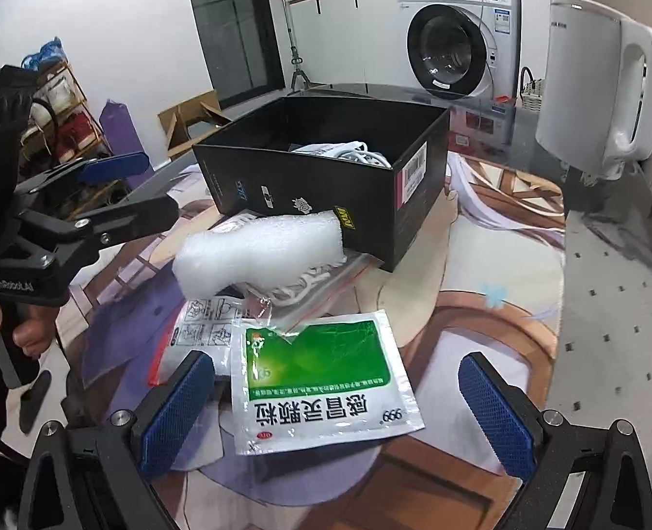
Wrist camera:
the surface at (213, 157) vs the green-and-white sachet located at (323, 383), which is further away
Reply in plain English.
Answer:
Looks like the surface at (213, 157).
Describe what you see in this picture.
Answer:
Gripper jaws with blue pads reach over a table with a colourful printed cover, holding several packets, a roll of white foam, an open box and a white kettle, with a front-loading washing machine in the background.
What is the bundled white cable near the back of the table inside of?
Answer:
The bundled white cable is in the open black box.
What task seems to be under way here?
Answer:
Packing small items into a box
